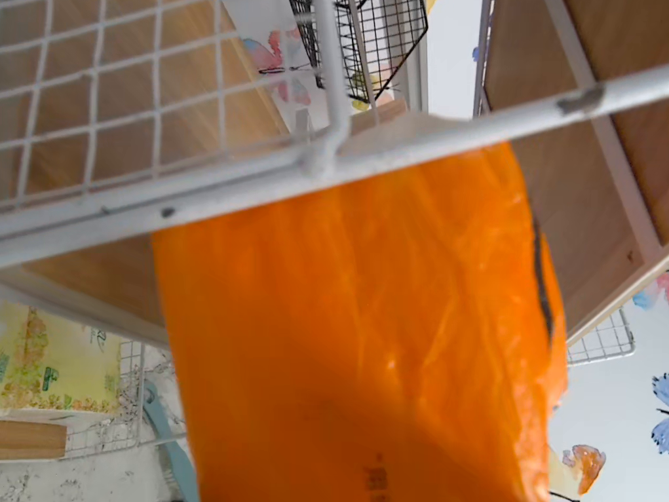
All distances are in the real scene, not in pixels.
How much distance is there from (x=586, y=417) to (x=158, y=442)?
0.61 meters

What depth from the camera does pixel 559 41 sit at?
0.629 ft

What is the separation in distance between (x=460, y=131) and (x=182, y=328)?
0.187 feet

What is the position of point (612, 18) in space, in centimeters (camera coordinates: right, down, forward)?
(9.9, -7.7, 15.5)

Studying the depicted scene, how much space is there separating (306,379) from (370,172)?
35 mm

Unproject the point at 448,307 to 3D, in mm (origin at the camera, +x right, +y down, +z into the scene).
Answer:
(20, 9, 73)

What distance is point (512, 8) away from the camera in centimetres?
24.2

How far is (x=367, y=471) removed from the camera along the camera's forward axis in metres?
0.07

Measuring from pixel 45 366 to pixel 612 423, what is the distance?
2.400 feet

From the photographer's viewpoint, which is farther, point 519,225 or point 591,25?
point 591,25

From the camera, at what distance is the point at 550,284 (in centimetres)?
7.6

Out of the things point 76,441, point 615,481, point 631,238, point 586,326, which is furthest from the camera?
point 615,481

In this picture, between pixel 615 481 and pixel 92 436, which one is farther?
pixel 615 481

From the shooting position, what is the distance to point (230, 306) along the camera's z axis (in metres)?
0.08

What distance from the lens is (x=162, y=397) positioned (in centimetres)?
54.4

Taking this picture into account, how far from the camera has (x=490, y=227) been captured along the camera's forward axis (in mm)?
74

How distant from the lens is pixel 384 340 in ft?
0.24

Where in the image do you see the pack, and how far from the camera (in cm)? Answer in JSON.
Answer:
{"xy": [371, 385], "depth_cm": 7.4}
